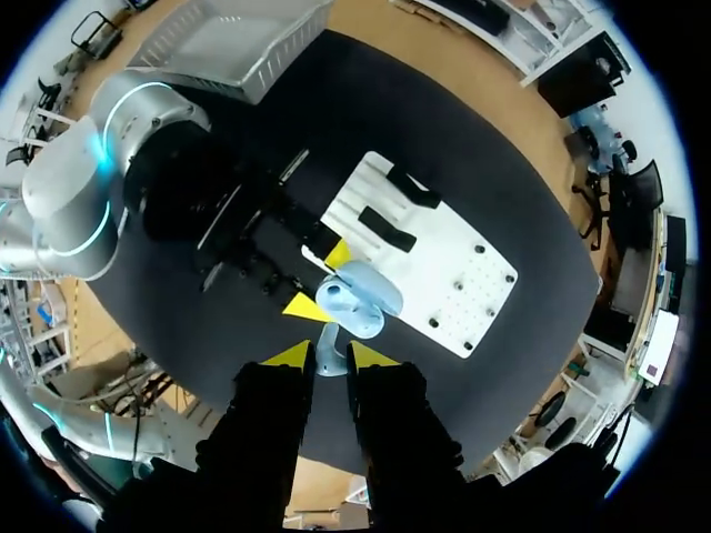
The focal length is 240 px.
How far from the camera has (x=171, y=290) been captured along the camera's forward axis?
29.0cm

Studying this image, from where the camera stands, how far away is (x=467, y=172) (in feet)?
0.932

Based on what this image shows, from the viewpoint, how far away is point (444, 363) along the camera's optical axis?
311 millimetres

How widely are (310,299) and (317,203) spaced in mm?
159

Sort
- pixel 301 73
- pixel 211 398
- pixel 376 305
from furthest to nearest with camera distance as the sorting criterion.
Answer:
1. pixel 211 398
2. pixel 301 73
3. pixel 376 305

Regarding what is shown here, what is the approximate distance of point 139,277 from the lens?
286mm

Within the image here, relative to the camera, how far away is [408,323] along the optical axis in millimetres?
298

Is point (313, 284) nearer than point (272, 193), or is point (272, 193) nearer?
point (272, 193)

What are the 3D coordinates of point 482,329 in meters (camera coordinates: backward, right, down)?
(-0.303, 0.218, 0.107)

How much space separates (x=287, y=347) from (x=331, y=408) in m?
0.129

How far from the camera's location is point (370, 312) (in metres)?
0.146

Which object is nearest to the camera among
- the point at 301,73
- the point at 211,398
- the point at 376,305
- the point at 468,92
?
the point at 376,305

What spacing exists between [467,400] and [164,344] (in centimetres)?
53.9

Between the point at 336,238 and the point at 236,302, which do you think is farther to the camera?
the point at 236,302

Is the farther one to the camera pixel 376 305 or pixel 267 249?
pixel 267 249

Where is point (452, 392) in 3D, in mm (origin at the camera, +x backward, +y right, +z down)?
(-319, 190, 225)

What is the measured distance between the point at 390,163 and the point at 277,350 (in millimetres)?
292

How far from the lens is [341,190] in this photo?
10.93 inches

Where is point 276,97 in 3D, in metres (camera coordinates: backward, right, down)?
(-0.267, -0.091, -0.231)

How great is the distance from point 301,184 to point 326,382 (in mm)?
277

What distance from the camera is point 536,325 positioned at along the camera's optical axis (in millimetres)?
312

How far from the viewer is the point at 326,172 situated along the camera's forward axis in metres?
0.281

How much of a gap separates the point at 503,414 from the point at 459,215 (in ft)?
1.462
